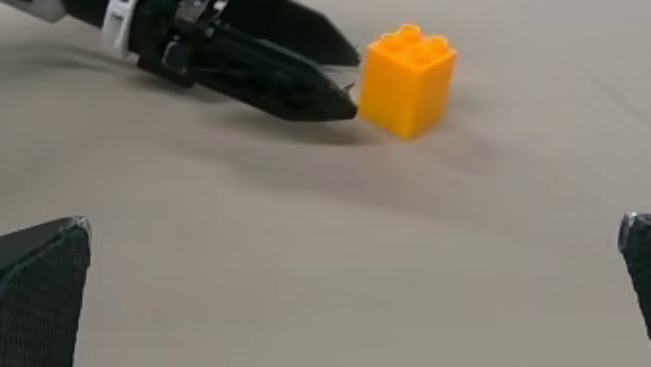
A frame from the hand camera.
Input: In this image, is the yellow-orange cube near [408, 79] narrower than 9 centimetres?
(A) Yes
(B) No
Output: A
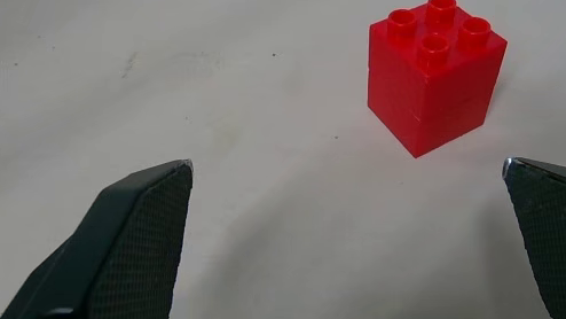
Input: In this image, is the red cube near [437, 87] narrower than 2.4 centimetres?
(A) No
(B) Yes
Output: A
